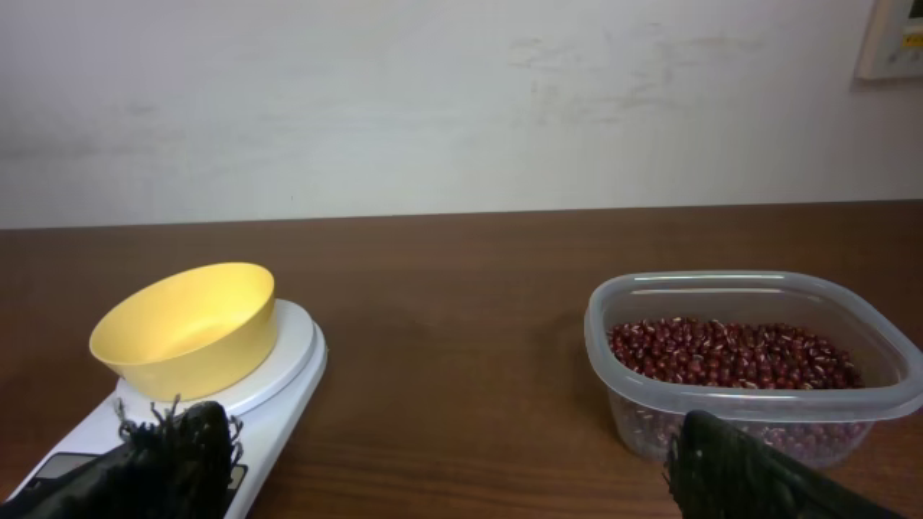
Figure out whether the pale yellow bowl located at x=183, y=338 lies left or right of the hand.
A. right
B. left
B
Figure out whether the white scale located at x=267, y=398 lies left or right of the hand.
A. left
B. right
A
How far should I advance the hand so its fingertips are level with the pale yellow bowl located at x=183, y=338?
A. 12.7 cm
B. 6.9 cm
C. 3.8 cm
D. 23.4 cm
D
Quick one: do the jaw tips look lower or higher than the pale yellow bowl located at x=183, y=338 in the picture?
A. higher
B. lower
B
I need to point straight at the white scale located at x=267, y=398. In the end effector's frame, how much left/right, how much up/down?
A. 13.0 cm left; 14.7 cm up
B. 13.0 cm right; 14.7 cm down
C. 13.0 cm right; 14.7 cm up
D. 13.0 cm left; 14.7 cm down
D
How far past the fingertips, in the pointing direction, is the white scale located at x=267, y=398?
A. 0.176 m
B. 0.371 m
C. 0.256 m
A
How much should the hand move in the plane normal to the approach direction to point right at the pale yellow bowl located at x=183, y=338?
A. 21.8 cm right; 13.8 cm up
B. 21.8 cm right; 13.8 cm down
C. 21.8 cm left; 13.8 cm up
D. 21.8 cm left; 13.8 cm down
D
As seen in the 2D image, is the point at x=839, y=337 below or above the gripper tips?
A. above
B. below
A
